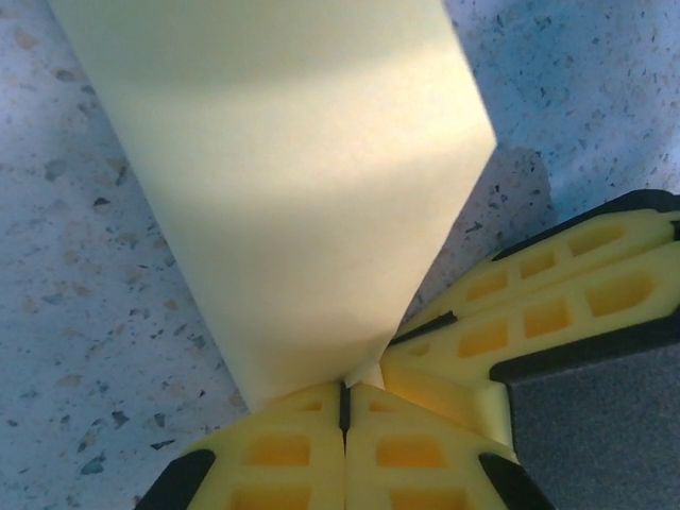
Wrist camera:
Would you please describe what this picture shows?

A pale yellow sheet of paper lies by the yellow and black fingers of a gripper, above a light speckled surface.

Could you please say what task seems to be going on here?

Handling a piece of paper

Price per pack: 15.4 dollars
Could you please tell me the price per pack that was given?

The price given is 15.4 dollars per pack.

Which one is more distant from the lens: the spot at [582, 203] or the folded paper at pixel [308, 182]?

spot at [582, 203]

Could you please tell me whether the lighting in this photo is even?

No, the lighting is uneven, with bright bands and shadows across the scene.

